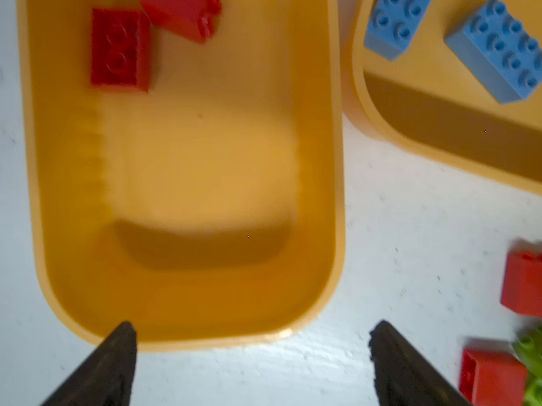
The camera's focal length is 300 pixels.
Sweeping right in the camera image, does the gripper travel away from or toward the small red lego near x=531, y=295?
toward
From the camera's view, which side of the small red lego near x=531, y=295, right or left, is farther from the gripper?
right
